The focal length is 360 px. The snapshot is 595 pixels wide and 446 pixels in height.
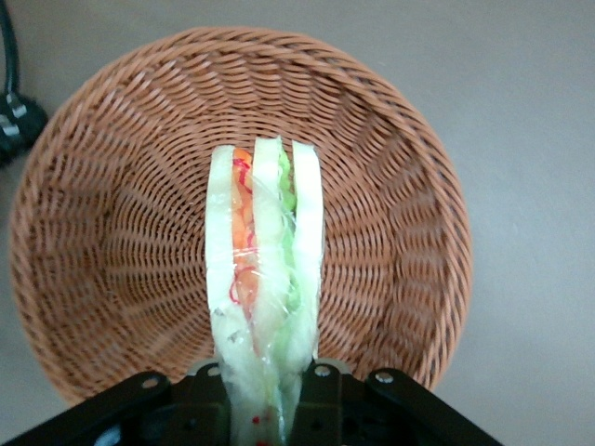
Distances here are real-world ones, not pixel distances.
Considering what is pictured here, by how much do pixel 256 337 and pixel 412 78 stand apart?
229 millimetres

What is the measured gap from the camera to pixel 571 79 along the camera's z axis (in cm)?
26.1

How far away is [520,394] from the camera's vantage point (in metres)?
0.288

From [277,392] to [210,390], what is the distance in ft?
0.068

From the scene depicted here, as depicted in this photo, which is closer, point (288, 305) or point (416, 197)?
point (288, 305)

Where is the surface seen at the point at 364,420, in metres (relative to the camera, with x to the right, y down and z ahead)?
(0.019, 0.057, 0.106)

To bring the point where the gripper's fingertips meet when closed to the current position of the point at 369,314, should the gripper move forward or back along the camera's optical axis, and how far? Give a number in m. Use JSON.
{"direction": "forward", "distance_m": 0.105}

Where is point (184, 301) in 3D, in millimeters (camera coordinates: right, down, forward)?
(-87, 55, 271)

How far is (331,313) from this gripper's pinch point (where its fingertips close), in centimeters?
10.9

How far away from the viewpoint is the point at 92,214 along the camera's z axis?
0.262m

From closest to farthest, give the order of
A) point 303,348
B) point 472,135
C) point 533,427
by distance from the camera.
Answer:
point 303,348 → point 472,135 → point 533,427

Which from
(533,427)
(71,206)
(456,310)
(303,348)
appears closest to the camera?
(303,348)

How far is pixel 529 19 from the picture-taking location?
25.8 cm

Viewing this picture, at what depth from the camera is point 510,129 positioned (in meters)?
0.266

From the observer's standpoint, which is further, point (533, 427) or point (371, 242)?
point (533, 427)

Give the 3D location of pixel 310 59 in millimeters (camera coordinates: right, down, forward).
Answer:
(6, -97, 208)

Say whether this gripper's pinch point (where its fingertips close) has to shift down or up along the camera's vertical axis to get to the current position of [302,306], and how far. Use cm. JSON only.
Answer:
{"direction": "up", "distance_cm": 2.6}

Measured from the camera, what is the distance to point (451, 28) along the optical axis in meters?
0.260

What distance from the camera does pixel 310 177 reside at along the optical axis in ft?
0.465

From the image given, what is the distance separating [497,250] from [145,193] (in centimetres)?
26.9

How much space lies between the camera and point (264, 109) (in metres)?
0.256

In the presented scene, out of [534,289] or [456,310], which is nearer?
[456,310]

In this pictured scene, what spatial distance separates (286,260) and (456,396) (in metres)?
0.243

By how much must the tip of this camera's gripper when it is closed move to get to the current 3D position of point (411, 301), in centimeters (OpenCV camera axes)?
(8.9, -0.1, 8.6)

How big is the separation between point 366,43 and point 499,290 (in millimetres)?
213

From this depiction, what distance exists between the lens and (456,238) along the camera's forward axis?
217mm

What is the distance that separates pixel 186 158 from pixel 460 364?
0.264 m
